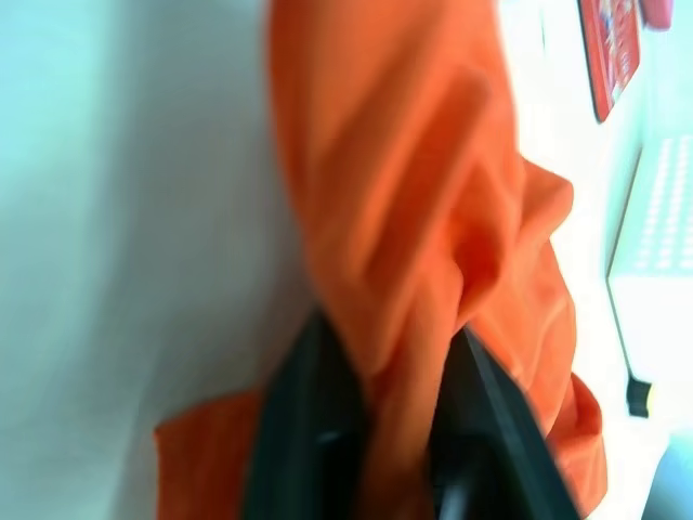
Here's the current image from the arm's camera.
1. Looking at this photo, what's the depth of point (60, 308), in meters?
0.076
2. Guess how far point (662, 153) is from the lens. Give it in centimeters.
43.1
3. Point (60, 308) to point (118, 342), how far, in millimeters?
12
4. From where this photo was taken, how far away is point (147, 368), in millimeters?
85
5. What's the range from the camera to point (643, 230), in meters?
0.374
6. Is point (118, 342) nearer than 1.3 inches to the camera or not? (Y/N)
N
